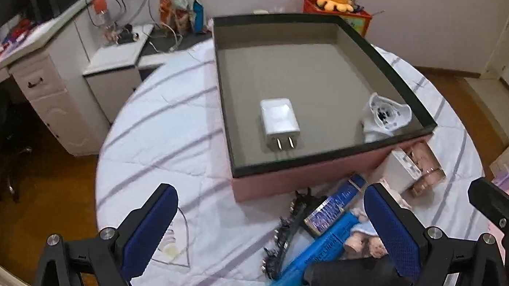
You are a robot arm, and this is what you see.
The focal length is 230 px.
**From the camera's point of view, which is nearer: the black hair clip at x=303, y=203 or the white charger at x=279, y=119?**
the black hair clip

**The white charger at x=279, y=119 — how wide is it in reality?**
~0.036 meters

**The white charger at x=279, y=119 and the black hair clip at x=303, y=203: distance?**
~0.094 meters

